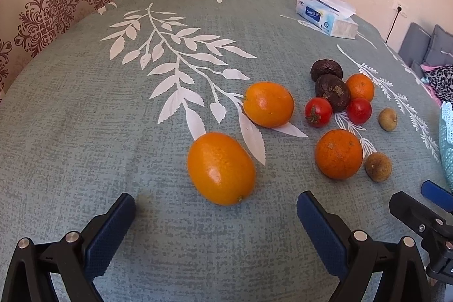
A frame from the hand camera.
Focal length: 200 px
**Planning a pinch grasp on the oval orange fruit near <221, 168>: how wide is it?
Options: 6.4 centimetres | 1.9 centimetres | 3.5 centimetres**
3.5 centimetres

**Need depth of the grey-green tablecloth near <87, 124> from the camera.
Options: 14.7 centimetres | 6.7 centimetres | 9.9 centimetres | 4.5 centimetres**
14.7 centimetres

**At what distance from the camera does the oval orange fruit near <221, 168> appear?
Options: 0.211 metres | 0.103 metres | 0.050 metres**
0.103 metres

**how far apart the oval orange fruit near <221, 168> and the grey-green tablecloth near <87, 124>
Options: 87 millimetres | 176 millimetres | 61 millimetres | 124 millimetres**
124 millimetres

